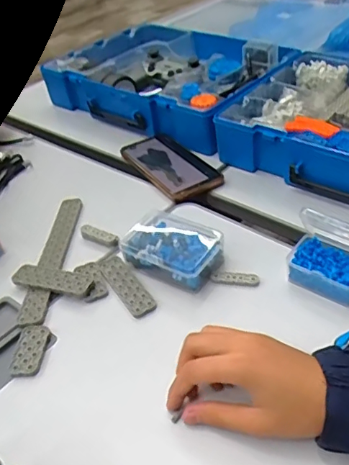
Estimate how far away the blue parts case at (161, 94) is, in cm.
81.8
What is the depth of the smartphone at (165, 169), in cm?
66.9
